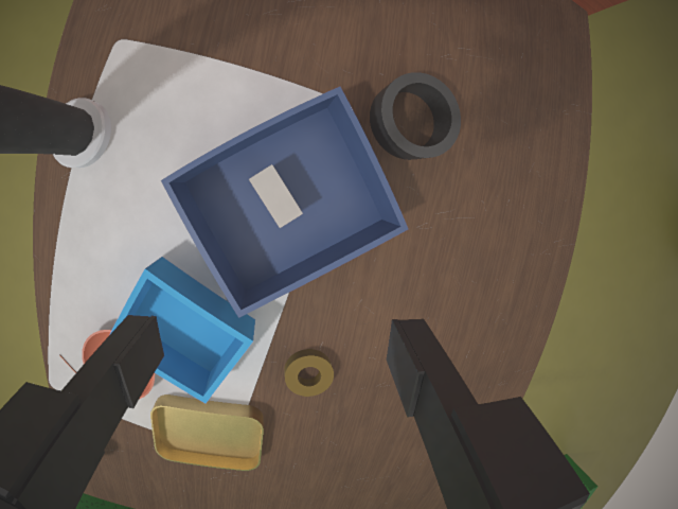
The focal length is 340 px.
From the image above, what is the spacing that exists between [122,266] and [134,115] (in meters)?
0.194

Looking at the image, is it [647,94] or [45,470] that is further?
[647,94]

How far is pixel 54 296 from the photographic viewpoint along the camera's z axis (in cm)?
35.5

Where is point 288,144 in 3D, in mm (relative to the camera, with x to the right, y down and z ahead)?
(-57, -129, 378)

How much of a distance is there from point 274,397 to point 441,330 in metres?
0.261

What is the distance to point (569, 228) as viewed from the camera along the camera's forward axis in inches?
19.40

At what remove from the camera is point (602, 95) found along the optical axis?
4.009ft

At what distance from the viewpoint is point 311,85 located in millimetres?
372

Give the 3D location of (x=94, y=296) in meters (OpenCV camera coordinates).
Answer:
(-0.327, 0.057, 0.369)

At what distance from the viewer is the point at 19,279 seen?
900 mm

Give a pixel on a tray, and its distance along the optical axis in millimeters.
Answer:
(208, 433), 441 millimeters

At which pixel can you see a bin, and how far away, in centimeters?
(319, 185), 39.5 centimeters

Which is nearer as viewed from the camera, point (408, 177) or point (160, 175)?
point (160, 175)

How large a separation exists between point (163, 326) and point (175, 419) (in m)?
0.160

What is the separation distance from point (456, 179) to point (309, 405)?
381mm

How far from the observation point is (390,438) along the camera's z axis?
1.672ft

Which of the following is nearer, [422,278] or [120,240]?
[120,240]

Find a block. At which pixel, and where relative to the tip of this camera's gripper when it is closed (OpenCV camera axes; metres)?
[275, 196], offset (-0.043, -0.091, 0.236)

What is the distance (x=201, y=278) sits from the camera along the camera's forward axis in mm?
394

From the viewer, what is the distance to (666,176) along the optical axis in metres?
1.450
